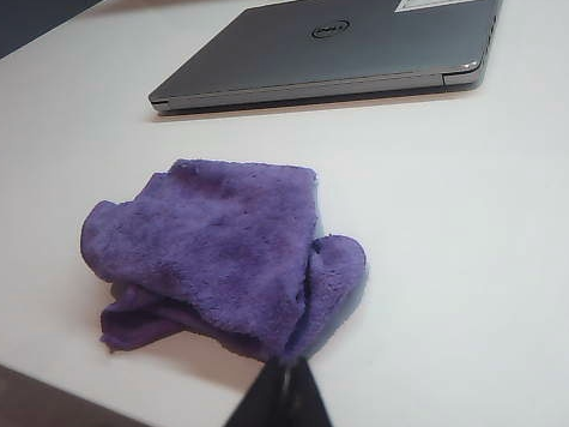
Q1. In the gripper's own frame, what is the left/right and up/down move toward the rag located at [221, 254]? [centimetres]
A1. 5.7 cm left; 10.5 cm down

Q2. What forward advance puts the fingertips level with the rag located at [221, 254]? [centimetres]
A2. 15.4 cm

